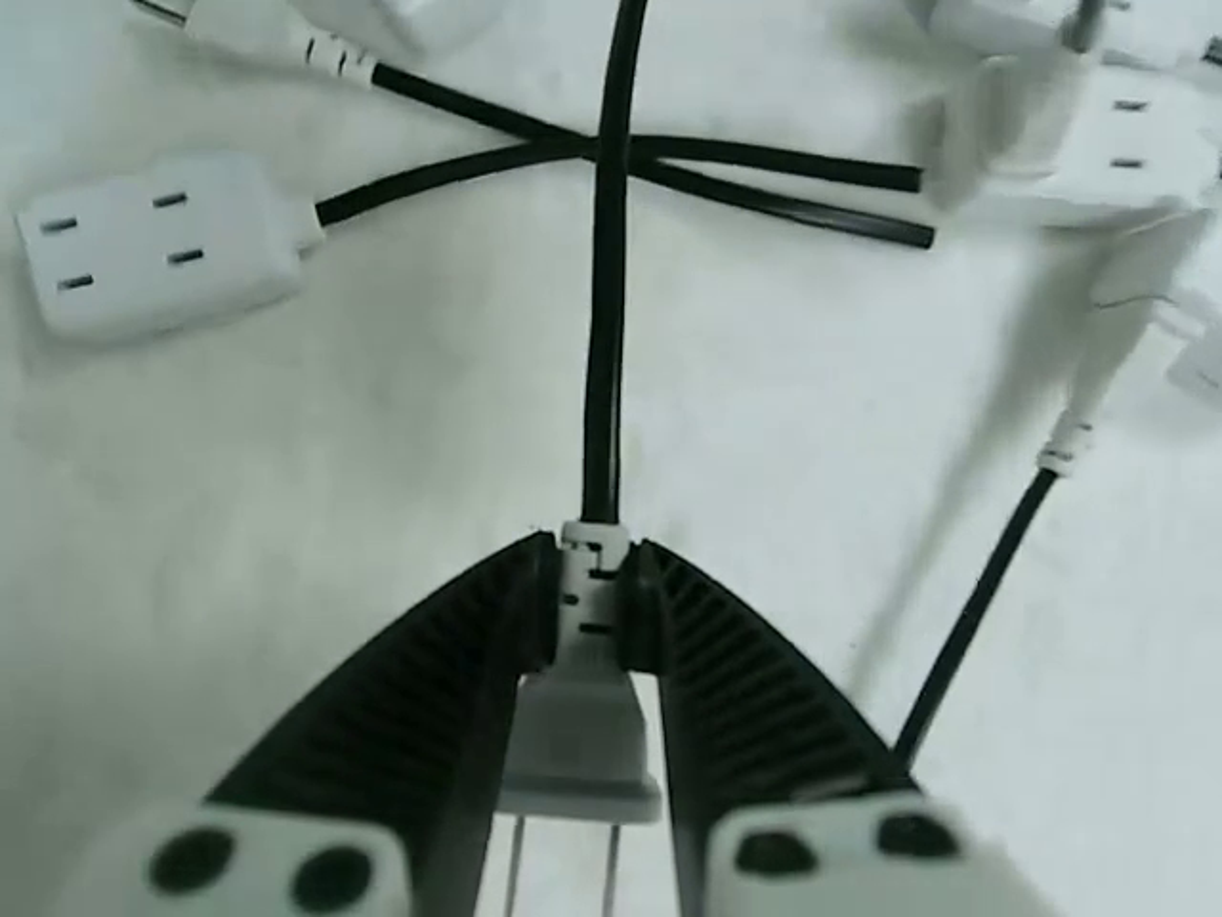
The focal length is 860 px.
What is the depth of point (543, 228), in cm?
19.5
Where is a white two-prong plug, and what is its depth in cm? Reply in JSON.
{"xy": [575, 717], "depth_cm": 13.1}
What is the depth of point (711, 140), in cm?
19.5
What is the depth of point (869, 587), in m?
0.194
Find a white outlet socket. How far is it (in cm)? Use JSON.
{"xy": [155, 251], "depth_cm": 18.8}
